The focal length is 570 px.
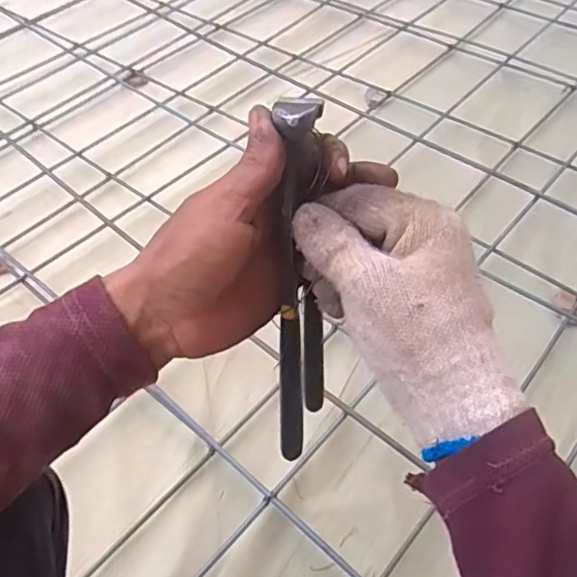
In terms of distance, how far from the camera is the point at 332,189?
294 millimetres

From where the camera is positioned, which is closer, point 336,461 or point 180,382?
point 336,461

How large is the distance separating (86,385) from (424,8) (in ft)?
4.740

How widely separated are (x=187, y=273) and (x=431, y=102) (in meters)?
1.064

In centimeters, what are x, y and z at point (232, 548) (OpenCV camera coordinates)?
(-6.4, 30.1, 65.8)

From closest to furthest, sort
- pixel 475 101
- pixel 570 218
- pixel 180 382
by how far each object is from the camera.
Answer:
pixel 180 382 → pixel 570 218 → pixel 475 101

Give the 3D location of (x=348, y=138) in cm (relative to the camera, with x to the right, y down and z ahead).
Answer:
(12.1, -30.2, 114.4)

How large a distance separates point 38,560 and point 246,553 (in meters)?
0.354

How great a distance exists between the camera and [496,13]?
4.602ft

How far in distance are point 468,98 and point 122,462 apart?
962mm

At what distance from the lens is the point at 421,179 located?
1.109 meters

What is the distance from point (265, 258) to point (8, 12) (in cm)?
155.7

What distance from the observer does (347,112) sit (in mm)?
1182

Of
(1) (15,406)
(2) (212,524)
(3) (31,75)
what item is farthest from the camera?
(3) (31,75)

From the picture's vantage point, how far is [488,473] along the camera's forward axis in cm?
23.6

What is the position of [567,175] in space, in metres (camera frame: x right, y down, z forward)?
(0.506, -0.205, 1.034)

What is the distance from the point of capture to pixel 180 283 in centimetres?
26.4

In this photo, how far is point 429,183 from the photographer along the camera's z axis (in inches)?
43.44

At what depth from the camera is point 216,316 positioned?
0.941ft

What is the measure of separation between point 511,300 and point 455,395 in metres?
0.684

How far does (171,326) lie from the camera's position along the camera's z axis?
0.915 feet

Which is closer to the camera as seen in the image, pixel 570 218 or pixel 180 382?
pixel 180 382

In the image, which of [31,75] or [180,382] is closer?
[180,382]
